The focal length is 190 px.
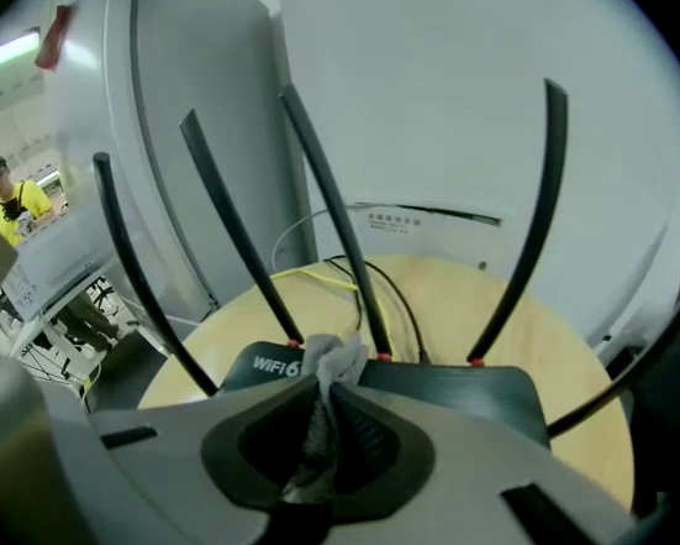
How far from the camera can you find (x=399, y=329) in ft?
0.705

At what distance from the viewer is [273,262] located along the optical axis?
21.23 inches

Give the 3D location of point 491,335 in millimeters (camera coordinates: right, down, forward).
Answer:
(116, 46, 117)

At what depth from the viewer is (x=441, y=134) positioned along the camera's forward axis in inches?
10.34

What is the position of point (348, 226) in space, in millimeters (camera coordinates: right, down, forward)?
(5, -25, 101)

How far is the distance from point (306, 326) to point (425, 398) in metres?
0.156

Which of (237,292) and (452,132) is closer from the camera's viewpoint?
(452,132)

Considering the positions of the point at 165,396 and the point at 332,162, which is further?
the point at 332,162

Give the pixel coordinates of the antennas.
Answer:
(539, 215)

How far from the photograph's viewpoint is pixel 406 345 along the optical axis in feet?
0.643

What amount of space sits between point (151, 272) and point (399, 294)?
39.8cm

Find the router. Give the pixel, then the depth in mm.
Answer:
(460, 396), 105 mm

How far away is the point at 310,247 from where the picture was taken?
2.521 ft

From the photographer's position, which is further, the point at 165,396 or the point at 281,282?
the point at 281,282

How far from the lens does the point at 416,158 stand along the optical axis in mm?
301

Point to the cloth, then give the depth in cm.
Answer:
(333,357), 11.1 cm

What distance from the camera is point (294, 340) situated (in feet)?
0.531

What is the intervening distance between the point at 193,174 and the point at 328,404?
36.8cm

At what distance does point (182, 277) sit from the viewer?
23.7 cm

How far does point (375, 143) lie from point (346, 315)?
0.312 m
